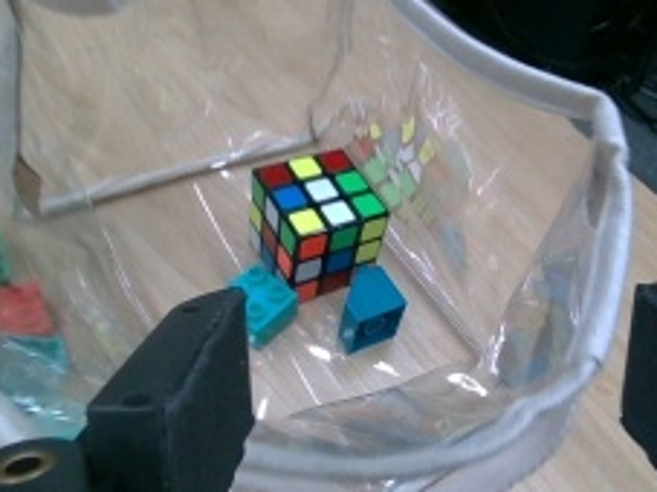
Give me the range from the camera to the cube @ [319, 215]. Round it. Don't use digits.
Answer: thirty-two centimetres
The cube @ [319, 215] width? Round it. Don't use digits.
Answer: seven centimetres
